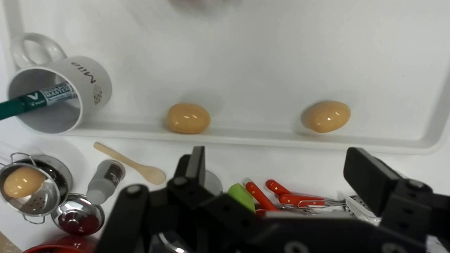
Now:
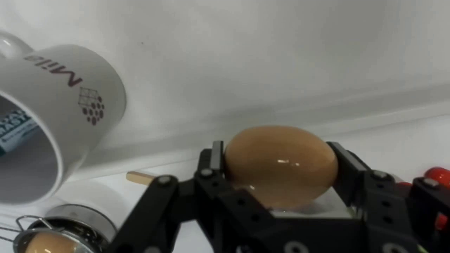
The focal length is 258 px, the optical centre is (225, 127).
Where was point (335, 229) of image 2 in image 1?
on the gripper
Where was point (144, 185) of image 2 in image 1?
[104, 154]
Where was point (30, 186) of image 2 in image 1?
[52, 128]
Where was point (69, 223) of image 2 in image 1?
[45, 166]
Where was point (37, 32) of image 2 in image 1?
[70, 45]
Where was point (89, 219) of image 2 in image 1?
[59, 167]
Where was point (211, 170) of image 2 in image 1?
on the gripper
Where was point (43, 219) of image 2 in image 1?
[31, 158]
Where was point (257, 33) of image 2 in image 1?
[194, 80]
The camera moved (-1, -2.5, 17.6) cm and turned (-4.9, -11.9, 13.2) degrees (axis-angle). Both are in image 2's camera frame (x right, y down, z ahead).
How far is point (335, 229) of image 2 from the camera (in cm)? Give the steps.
Match in image 1: it moves with the camera, so can't triangulate
Depth ≈ 9.1 cm
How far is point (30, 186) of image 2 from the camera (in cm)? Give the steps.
Match in image 1: (52, 128)
Lens distortion: small
With the camera's turn undone = (52, 128) rotated by (4.9, 11.9, -13.2) degrees = (123, 137)
Shift in x = 123 − 30 = 93 px
Pixels from centre = 123 − 225 = -102 px
Depth = (focal length × move right − pixels from centre × move ahead) / shift = (258 × (-1) − (-102) × 17.6) / 93 = (-258 − (-1795.2)) / 93 = 1537.2 / 93 = 16.5 cm
